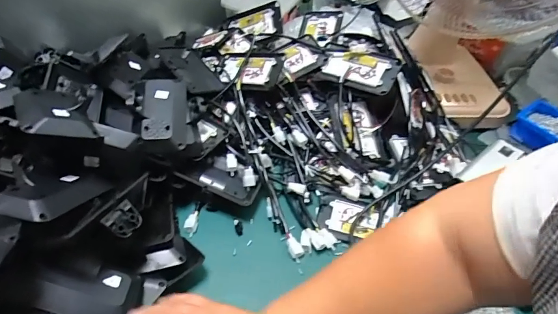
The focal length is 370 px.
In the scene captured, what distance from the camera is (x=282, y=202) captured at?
67.1 cm

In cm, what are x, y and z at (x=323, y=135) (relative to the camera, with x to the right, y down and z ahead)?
(8.7, -4.1, 73.8)

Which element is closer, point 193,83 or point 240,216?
point 240,216

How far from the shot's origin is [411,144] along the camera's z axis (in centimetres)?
73.2

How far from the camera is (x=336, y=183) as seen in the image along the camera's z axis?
2.253 ft

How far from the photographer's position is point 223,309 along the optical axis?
39.0 centimetres

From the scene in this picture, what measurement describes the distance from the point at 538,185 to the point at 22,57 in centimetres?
74.0

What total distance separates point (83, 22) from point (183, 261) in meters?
0.59

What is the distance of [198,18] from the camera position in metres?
0.99

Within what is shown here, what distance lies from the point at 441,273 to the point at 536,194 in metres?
0.10

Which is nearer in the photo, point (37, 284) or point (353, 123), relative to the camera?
point (37, 284)

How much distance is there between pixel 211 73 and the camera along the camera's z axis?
0.76 m

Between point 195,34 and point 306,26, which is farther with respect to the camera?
point 195,34

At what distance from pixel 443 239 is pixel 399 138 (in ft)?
1.45

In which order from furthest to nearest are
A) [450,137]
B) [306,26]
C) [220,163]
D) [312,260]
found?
[306,26]
[450,137]
[220,163]
[312,260]

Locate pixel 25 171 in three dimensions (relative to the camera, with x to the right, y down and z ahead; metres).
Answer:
(-0.305, 0.017, 0.427)

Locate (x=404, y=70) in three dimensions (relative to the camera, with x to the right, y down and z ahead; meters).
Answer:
(0.250, -0.173, 0.773)

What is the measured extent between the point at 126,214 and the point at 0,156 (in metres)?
0.24

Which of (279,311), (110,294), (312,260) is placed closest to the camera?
(279,311)

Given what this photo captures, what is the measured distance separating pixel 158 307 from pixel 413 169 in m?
0.50

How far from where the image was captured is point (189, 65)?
77.0cm

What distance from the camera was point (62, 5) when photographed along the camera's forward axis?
0.73 metres

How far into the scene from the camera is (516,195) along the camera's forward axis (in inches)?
11.42
